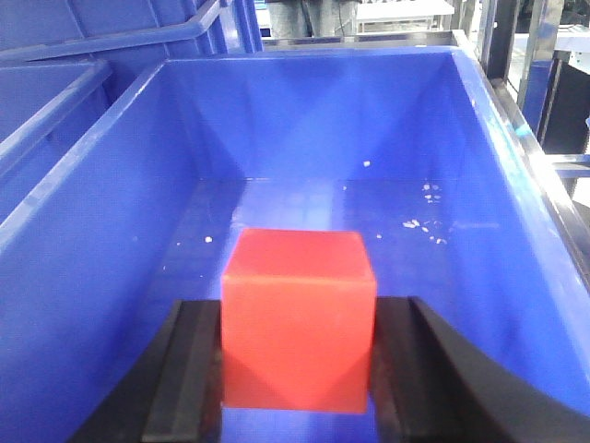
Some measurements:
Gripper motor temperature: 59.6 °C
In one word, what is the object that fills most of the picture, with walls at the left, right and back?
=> Bin
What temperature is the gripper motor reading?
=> The gripper motor is reading 59.6 °C.
What's the extra depth of the surface at (586, 399) beyond the surface at (159, 425)? (in centimeters) Digits only.
=> 11.5
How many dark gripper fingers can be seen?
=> Two
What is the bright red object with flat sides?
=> A block
For the log: distance between the surface at (159, 425) and the red block at (299, 314)? (in centimeters) Digits only.
=> 3.9
